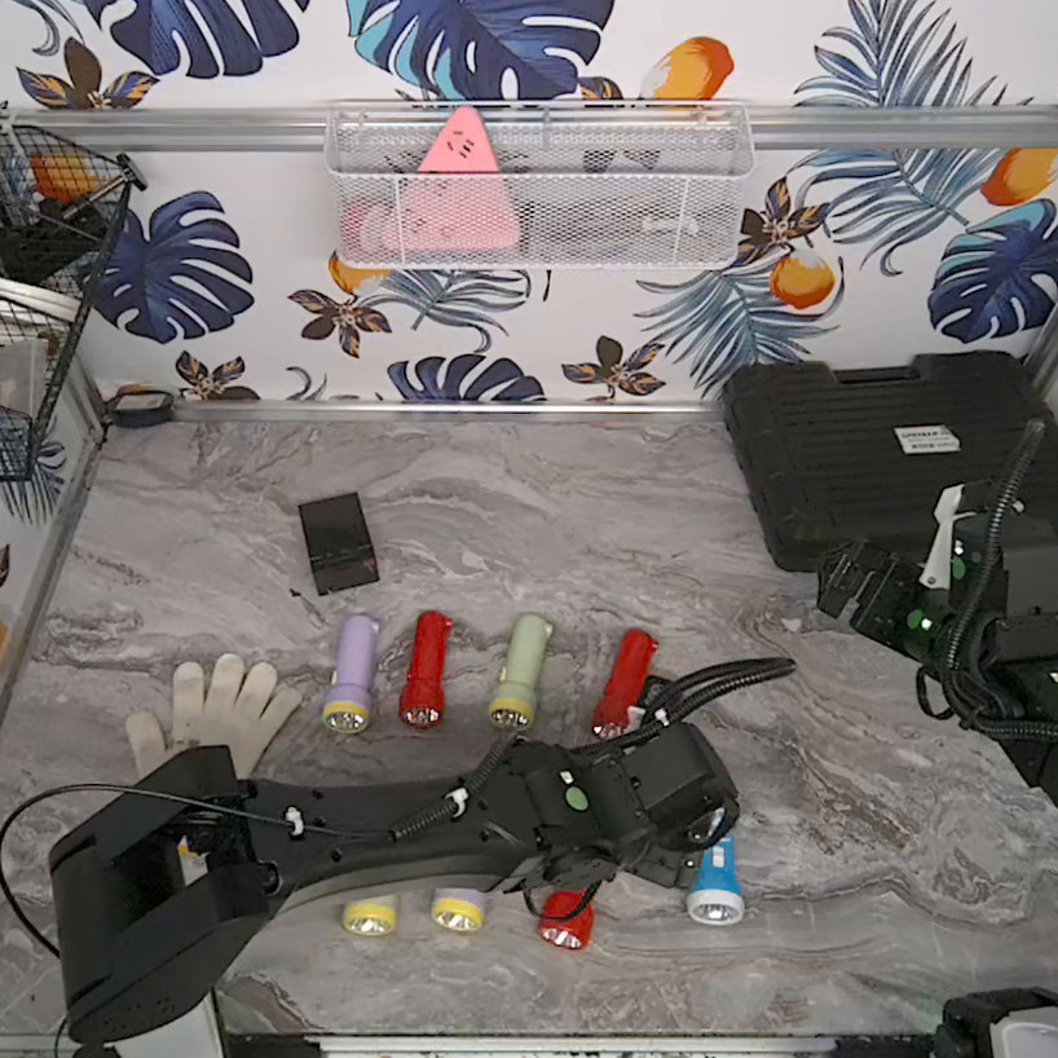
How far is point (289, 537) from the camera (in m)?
1.12
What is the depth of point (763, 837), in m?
0.90
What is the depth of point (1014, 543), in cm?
60.8
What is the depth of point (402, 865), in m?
0.50
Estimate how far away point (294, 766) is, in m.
0.95
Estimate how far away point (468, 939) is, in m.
0.84
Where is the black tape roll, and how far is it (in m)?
(132, 405), 1.232 m
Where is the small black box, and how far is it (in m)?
(335, 530), 1.074 m
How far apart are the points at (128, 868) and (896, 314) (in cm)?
104.9
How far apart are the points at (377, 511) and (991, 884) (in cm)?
73.2
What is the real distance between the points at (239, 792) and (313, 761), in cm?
48.8
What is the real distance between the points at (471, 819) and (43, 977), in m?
0.52
